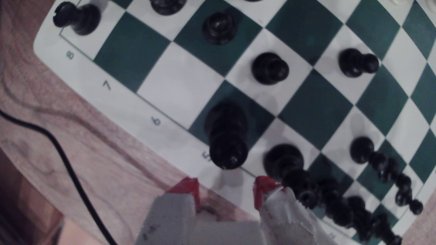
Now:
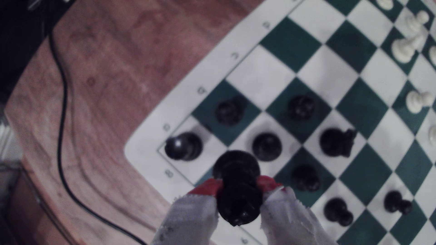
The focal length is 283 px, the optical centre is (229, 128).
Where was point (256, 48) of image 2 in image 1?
out of view
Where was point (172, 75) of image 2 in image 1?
out of view
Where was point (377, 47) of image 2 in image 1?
out of view
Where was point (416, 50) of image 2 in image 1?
out of view
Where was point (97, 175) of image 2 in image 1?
[15, 82]
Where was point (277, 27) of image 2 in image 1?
out of view
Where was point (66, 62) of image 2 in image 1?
out of view
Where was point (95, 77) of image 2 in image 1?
out of view
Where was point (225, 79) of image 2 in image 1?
out of view
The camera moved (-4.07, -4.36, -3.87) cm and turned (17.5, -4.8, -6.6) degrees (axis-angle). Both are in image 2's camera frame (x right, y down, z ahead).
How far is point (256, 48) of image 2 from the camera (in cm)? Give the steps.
In image 1: out of view, so can't triangulate
Estimated depth ≈ 20.2 cm
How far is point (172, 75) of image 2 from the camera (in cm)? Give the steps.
In image 1: out of view, so can't triangulate
Estimated depth ≈ 20.6 cm
